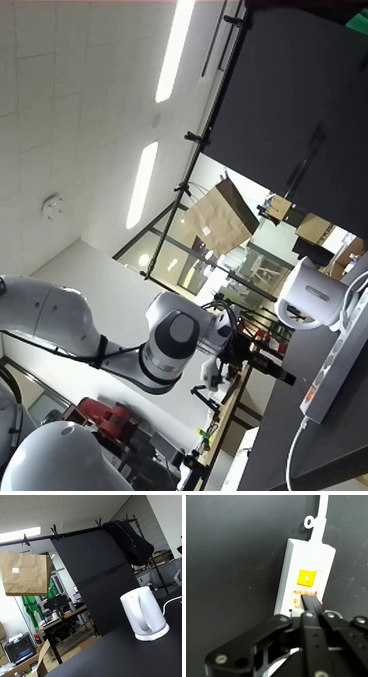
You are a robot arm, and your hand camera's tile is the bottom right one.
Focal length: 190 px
**Question:** the yellow lit switch near (307, 578) broader than 40 mm
**Answer:** no

